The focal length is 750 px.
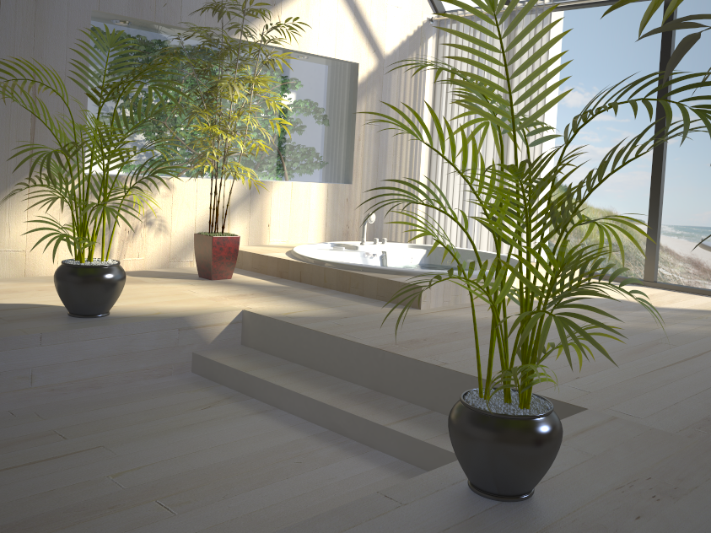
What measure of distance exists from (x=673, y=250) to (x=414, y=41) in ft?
33.3

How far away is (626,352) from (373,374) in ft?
3.58

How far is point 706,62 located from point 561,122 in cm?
292

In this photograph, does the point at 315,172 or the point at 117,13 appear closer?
the point at 117,13

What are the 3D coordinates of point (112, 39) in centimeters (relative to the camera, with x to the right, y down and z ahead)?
(-114, -107, 346)

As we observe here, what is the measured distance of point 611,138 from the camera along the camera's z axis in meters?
14.5

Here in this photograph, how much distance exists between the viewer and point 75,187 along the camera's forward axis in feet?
11.2

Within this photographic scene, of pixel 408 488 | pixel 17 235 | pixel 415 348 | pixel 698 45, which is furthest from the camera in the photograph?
pixel 698 45

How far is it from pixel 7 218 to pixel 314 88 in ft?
7.97

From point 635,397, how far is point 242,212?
3339 millimetres

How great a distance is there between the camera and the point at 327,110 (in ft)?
18.9

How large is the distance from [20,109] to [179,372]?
1.83 m

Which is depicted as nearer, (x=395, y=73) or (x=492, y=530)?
(x=492, y=530)

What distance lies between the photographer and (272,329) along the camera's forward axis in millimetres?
3516

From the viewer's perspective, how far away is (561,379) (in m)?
2.73

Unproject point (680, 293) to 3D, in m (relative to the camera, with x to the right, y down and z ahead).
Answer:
(2.21, 0.18, 5.05)

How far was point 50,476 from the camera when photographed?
2340mm

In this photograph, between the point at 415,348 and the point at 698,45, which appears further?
the point at 698,45

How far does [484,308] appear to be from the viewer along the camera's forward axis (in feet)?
13.4

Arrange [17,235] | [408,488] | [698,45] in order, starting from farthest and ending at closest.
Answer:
[698,45]
[17,235]
[408,488]

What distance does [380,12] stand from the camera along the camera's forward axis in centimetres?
595

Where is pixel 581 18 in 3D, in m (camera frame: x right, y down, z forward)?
(4.48, -4.91, 14.32)

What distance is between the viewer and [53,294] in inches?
149
